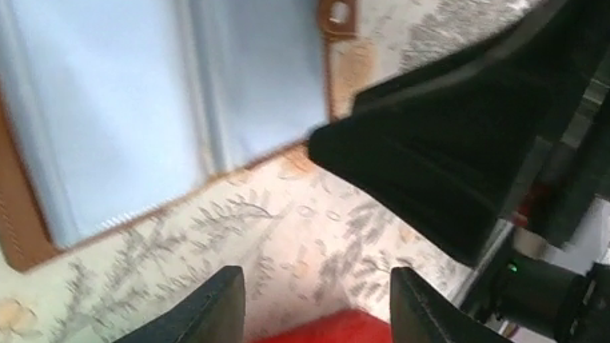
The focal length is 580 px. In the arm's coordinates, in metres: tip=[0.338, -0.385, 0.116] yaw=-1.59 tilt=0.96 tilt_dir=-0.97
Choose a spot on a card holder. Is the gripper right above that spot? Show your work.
Card holder: pixel (130, 50)
Where the gripper would land: (127, 189)
Offset right in the picture ≈ 0.006 m
Offset up in the picture ≈ 0.049 m
Picture right, in the arm's axes = (cos(yaw), sin(yaw)) = (cos(-1.59), sin(-1.59)) = (-0.019, -1.000)
Picture up, in the arm's axes = (-sin(yaw), cos(yaw)) = (1.000, -0.019)
Move = offset right * picture right + offset up * picture up = 0.006 * (-0.019, -1.000) + 0.049 * (1.000, -0.019) = (0.049, -0.007) m
New position = tip + move = (0.338, -0.385) + (0.049, -0.007) = (0.387, -0.392) m
Length of the move = sqrt(0.049^2 + (-0.007)^2) = 0.049 m
Lined up (within 0.02 m)? 0.049 >= 0.02, so no
